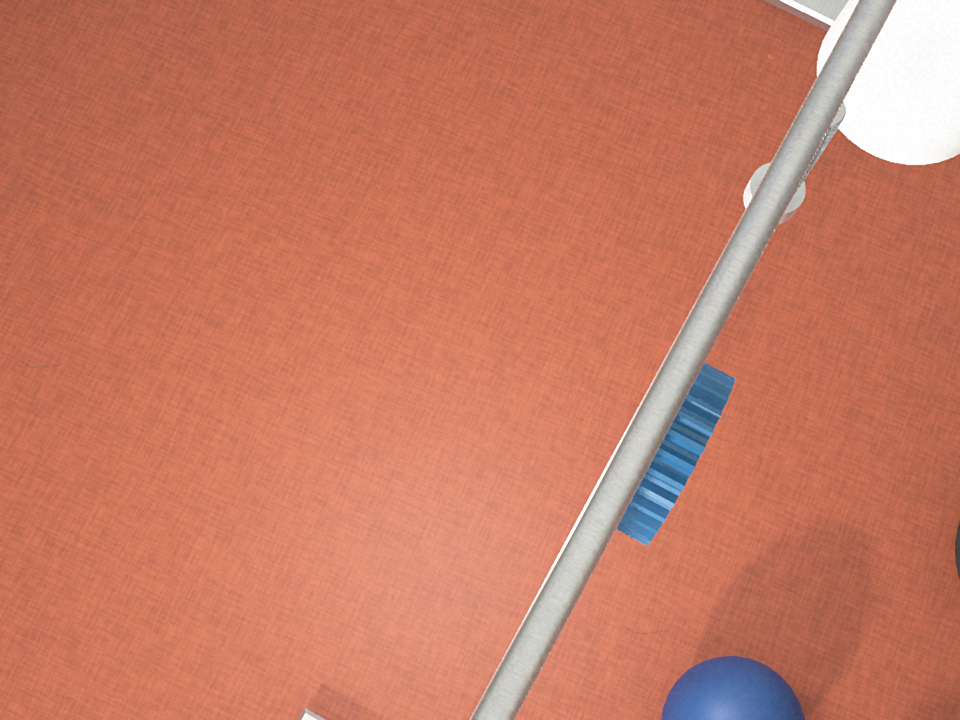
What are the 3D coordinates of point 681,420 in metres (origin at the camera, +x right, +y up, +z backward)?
(0.049, -0.015, -0.309)

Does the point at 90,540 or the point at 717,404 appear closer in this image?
the point at 717,404

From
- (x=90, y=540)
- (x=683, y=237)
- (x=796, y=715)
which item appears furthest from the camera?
(x=683, y=237)

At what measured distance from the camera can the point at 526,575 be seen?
70.7 cm

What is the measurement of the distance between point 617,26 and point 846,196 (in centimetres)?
17.7

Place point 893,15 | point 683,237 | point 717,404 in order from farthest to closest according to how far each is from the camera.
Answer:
1. point 683,237
2. point 893,15
3. point 717,404

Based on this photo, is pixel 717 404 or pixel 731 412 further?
pixel 731 412

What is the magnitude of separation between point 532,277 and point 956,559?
11.32 inches

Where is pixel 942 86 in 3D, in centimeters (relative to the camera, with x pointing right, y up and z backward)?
(15.7, 9.3, -43.1)

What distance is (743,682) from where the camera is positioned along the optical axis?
2.067 feet

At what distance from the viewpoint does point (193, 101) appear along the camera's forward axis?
780 mm

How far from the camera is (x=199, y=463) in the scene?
722mm

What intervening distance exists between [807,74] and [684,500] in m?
0.281

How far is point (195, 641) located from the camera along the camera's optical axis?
696 mm

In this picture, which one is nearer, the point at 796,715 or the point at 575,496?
the point at 796,715

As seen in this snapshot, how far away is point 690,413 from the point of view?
0.311m

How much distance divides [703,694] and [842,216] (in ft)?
1.005

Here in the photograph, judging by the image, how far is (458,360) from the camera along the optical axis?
2.425 ft

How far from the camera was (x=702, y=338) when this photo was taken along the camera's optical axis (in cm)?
29.9

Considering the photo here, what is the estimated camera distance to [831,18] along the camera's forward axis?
2.582ft

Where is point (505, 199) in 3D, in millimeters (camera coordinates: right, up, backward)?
(15, 97, -766)

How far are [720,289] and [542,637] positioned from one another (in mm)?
92
